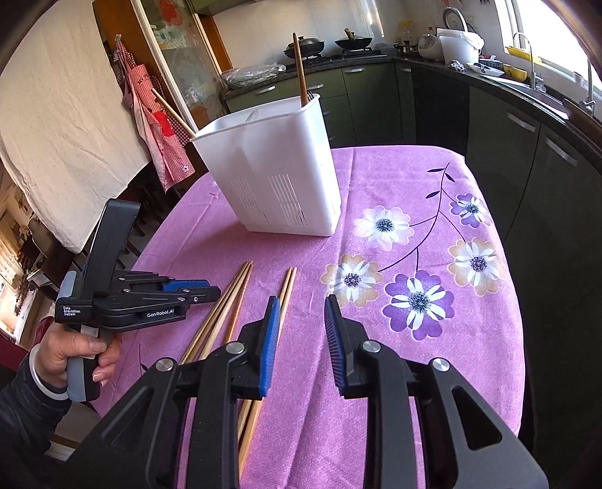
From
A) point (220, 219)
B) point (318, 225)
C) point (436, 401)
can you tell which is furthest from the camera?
point (220, 219)

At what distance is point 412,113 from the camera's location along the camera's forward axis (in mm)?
1246

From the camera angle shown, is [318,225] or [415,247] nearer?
[415,247]

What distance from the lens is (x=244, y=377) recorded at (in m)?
0.071

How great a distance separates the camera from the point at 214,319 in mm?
249

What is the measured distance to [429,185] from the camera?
0.293m

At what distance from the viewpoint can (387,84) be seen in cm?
128.5

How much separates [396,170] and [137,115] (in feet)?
4.284

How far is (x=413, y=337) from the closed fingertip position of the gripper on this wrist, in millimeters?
118

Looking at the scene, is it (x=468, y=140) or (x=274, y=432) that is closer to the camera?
(x=274, y=432)

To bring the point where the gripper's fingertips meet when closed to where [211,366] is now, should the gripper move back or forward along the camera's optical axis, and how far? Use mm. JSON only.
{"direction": "back", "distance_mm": 60}

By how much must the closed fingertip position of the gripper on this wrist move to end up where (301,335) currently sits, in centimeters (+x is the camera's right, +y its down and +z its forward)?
(0.1, 4.7, 8.1)

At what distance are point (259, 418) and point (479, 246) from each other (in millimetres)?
289

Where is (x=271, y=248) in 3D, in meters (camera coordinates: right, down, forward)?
(-0.035, 0.000, 0.299)

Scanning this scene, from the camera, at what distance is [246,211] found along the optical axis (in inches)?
11.56

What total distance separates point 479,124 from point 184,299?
1065 millimetres

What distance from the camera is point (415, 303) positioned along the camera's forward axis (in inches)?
7.72

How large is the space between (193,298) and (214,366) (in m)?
0.162

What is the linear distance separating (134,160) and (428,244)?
136.3cm

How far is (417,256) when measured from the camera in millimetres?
227

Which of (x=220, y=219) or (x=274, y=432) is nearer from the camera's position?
(x=274, y=432)

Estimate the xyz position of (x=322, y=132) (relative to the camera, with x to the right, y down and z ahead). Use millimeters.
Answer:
(23, -112, 205)

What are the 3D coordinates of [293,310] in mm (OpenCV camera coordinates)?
(-5, 63, 231)

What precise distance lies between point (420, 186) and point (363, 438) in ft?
1.040

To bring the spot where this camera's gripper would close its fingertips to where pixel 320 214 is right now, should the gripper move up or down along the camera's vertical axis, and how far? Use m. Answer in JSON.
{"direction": "up", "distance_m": 0.074}

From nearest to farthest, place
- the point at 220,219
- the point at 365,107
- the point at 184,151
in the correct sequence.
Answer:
1. the point at 220,219
2. the point at 184,151
3. the point at 365,107

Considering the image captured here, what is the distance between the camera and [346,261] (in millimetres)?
251
